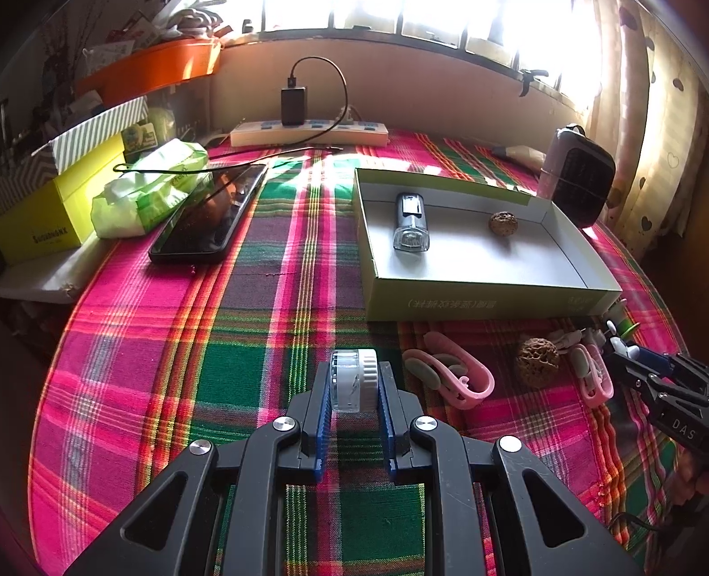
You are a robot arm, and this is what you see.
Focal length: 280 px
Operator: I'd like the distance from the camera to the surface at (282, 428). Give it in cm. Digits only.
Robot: 7.2
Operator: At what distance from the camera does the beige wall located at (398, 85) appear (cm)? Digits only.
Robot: 45.3
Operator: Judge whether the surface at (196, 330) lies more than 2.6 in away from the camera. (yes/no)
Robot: yes
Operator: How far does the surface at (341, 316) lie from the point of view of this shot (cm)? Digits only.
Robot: 16.5
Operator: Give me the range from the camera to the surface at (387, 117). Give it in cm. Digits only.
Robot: 50.1
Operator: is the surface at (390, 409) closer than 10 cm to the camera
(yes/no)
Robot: yes
